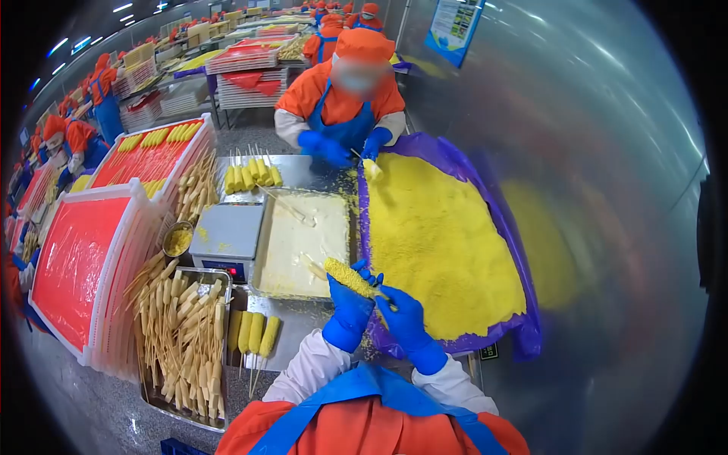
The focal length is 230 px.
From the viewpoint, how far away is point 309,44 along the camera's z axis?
4.796 ft

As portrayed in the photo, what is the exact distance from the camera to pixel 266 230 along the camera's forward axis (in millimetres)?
704

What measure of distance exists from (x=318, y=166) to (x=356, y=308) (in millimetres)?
751

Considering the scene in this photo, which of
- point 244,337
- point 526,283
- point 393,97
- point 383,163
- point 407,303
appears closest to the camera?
point 407,303

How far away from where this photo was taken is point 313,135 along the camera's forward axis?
77.6 centimetres

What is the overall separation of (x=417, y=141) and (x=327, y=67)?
560 millimetres

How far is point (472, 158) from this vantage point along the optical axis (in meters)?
1.178

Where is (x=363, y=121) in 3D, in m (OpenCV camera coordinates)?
(0.014, -0.451, 0.867)

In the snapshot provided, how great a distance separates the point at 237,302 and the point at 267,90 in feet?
7.155

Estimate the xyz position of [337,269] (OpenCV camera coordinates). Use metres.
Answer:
(-0.046, 0.072, 0.462)

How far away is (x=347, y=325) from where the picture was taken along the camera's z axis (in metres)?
0.407

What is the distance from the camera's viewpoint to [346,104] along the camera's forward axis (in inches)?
30.53

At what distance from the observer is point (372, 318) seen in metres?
0.642

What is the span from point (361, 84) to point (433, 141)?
21.76 inches

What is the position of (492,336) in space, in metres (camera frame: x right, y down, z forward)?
(0.443, 0.346, 0.633)

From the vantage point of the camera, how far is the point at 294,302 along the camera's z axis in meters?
0.670

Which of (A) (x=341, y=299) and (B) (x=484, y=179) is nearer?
(A) (x=341, y=299)

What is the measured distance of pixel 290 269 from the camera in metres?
0.660

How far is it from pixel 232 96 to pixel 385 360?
2666mm

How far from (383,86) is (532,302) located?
0.934 metres

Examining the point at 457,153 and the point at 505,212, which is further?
the point at 457,153

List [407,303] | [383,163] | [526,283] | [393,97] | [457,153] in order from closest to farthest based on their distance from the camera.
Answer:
1. [407,303]
2. [526,283]
3. [393,97]
4. [383,163]
5. [457,153]

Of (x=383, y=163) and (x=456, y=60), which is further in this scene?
(x=456, y=60)
